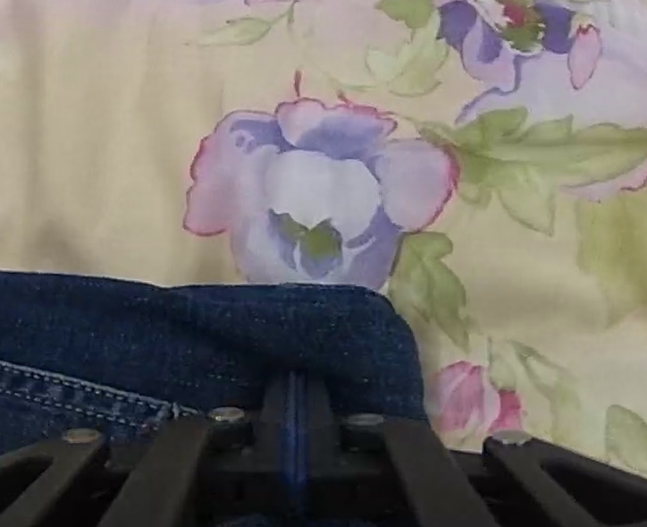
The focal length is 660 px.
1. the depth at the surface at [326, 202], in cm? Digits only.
18.1
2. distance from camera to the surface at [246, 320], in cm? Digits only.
13.9
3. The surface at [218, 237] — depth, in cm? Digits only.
17.7
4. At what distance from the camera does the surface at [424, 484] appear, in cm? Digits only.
8.0
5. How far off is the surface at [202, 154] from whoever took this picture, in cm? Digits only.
19.5
